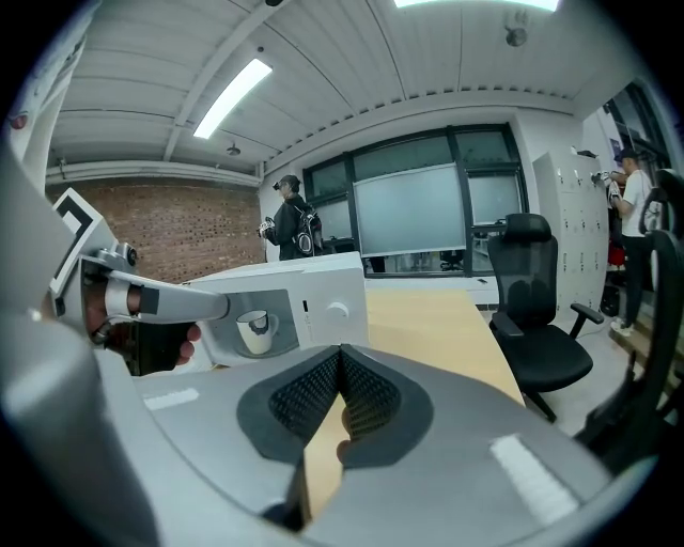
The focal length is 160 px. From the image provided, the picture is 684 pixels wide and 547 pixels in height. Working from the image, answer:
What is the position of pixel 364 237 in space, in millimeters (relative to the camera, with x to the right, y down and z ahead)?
(348, -535, 2547)

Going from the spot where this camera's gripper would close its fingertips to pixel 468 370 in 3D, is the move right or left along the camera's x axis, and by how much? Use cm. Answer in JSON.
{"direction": "right", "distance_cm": 27.4}

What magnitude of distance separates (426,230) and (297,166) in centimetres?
249.5

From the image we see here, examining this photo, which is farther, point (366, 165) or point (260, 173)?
point (260, 173)

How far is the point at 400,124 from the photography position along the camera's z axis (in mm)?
1665

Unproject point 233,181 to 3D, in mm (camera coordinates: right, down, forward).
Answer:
(-2011, -1651, 2402)

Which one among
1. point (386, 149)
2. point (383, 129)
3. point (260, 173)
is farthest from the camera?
point (260, 173)

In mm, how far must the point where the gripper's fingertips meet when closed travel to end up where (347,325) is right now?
145

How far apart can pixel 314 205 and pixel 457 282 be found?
2697mm

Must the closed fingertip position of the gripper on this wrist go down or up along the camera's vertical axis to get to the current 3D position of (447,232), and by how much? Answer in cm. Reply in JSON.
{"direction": "up", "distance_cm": 58.6}

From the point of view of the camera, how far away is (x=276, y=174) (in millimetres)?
2803

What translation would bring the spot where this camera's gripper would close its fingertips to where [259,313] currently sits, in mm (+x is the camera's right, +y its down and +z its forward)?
(-210, 57, 275)

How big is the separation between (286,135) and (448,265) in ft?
10.506

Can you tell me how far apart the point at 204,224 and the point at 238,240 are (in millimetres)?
719

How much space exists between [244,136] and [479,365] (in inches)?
126.66

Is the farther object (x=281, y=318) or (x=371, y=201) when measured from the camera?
(x=371, y=201)

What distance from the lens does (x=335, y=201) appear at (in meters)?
2.690

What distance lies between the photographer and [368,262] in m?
2.679

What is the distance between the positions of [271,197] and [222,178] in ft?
3.290

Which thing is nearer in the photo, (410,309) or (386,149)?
(410,309)

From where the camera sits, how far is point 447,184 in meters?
1.834

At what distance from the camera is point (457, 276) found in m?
2.015

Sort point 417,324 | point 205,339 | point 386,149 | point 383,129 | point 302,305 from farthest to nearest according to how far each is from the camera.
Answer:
point 386,149, point 383,129, point 417,324, point 205,339, point 302,305

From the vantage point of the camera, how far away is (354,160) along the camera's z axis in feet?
7.903

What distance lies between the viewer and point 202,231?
2187 mm

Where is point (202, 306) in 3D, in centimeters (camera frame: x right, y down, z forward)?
(-11.1, 2.8, 10.2)

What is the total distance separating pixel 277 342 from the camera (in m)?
0.407
